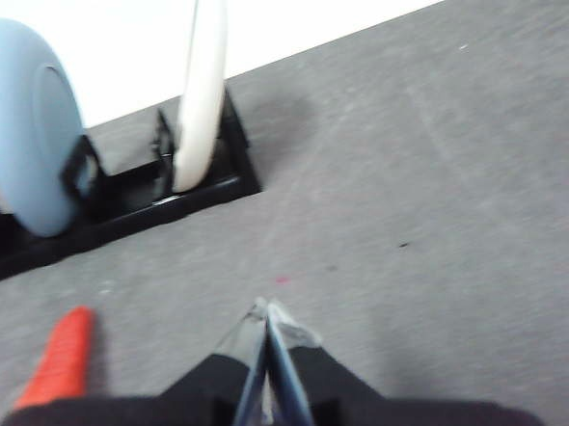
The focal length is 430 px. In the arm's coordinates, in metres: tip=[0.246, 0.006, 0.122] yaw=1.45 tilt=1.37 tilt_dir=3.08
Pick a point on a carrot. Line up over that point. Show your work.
Carrot: pixel (61, 359)
Where the gripper would land: below the image
Error right in the image ≈ -0.174 m
Error up in the image ≈ 0.102 m
Image right, in the arm's axes = (cos(yaw), sin(yaw)) = (cos(1.45), sin(1.45)) = (0.121, 0.993)
Image up, in the arm's axes = (-sin(yaw), cos(yaw)) = (-0.993, 0.121)
Move = error right × image right + error up × image up = -0.174 × (0.121, 0.993) + 0.102 × (-0.993, 0.121) = (-0.122, -0.160) m
New position = tip + move = (0.246, 0.006) + (-0.122, -0.160) = (0.124, -0.154) m
Length of the move = √((-0.122)² + (-0.160)²) = 0.201 m
Lined up already (within 0.02 m)? 0.201 ≥ 0.02, so no
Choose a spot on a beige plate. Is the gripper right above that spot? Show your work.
Beige plate: pixel (201, 92)
Where the gripper would land: below the image
Error right in the image ≈ -0.050 m
Error up in the image ≈ 0.246 m
Image right, in the arm's axes = (cos(yaw), sin(yaw)) = (cos(1.45), sin(1.45)) = (0.121, 0.993)
Image up, in the arm's axes = (-sin(yaw), cos(yaw)) = (-0.993, 0.121)
Move = error right × image right + error up × image up = -0.050 × (0.121, 0.993) + 0.246 × (-0.993, 0.121) = (-0.250, -0.020) m
New position = tip + move = (0.246, 0.006) + (-0.250, -0.020) = (-0.004, -0.014) m
Length of the move = √((-0.250)² + (-0.020)²) = 0.251 m
Lined up (within 0.02 m)? 0.251 ≥ 0.02, so no
